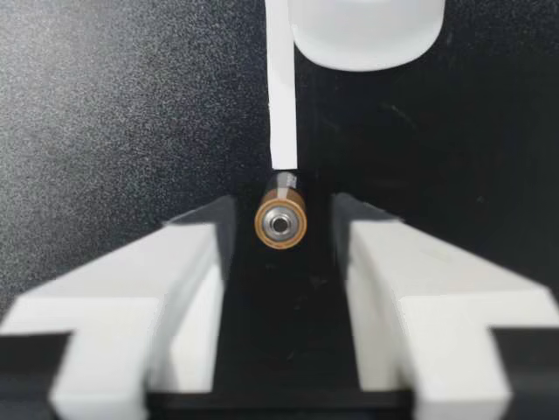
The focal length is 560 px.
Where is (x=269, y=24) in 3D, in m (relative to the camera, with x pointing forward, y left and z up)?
(0.184, 0.002, 0.064)

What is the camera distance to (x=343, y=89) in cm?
18.9

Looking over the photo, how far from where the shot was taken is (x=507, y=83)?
0.622 ft

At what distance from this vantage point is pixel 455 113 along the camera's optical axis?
192 millimetres

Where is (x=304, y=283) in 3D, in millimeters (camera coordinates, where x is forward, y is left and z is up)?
(206, -10, -24)

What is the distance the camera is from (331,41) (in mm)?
174

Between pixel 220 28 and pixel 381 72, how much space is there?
0.056 metres

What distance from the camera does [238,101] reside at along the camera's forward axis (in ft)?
0.626

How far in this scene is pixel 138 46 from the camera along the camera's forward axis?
18.8 cm

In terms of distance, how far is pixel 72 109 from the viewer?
0.634 ft

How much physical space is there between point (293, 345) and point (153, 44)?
0.120 metres

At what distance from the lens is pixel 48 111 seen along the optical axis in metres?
0.194

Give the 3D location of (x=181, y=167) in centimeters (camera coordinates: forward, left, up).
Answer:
(19.7, 3.4, 1.8)

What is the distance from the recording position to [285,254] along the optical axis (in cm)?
20.4

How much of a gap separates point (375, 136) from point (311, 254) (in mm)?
48

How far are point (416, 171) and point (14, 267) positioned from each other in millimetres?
152

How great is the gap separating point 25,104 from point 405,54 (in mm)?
130

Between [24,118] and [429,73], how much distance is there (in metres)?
0.141
